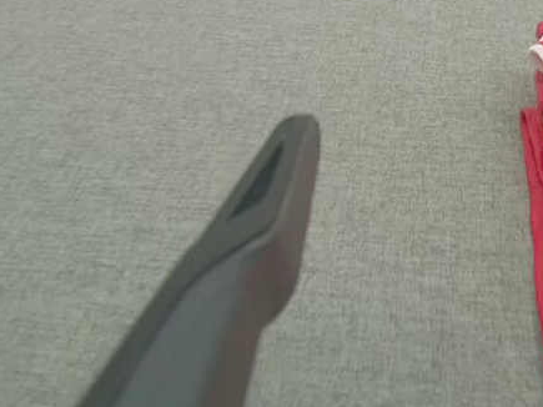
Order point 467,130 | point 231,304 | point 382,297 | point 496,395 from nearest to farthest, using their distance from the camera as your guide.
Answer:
point 231,304, point 496,395, point 382,297, point 467,130

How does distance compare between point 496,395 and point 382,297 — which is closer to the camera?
point 496,395

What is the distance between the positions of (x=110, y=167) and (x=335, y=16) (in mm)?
120

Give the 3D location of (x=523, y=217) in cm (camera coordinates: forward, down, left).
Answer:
(18.7, 0.6, -7.9)

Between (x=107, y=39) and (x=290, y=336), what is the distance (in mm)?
177

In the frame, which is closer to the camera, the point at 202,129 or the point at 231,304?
the point at 231,304

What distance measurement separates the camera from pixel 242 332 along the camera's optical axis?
8.0 centimetres

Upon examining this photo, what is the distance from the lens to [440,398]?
0.522 ft

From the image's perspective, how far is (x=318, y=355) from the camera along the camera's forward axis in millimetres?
174

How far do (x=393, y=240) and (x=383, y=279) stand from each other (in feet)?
0.045

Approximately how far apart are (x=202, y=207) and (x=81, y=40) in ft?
0.419

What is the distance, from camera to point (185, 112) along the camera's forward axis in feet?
0.818

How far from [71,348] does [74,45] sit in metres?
0.154

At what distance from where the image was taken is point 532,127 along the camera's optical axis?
205 millimetres

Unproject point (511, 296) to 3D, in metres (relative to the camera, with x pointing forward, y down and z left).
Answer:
(0.171, 0.028, -0.067)

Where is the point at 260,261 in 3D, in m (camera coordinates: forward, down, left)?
(0.083, 0.007, 0.001)

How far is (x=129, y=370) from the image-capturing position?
7.3 cm

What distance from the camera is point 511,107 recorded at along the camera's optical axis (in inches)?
8.68

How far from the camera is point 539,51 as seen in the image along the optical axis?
0.627 ft

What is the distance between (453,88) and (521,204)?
0.064 m

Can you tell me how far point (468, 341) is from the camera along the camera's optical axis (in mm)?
166

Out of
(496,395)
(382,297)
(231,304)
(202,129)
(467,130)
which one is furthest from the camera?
(202,129)
